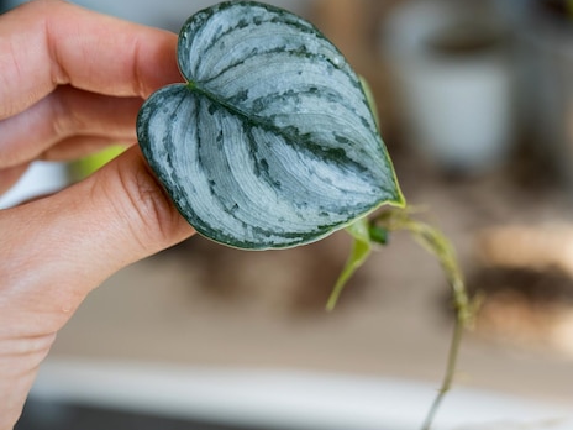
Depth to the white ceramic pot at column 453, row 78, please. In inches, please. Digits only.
31.7

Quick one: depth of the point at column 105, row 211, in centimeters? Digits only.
33.2

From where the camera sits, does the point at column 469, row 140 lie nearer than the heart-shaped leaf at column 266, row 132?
no

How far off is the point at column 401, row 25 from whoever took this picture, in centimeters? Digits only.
85.2

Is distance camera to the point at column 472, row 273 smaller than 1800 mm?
yes

